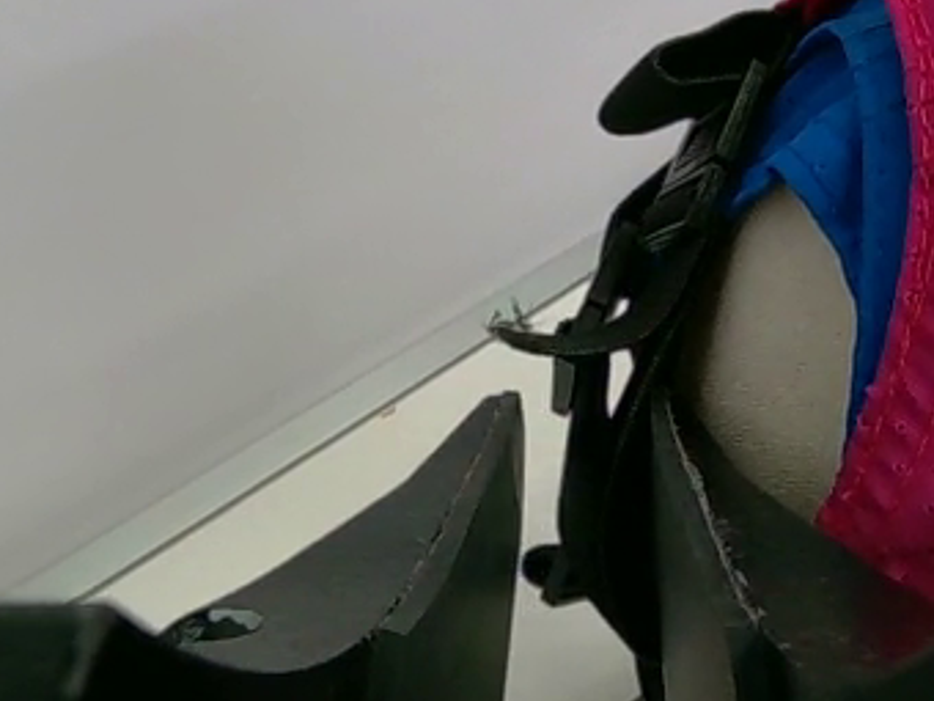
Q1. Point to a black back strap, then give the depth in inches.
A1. column 630, row 306, 5 inches

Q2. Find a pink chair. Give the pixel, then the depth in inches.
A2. No pink chair in view

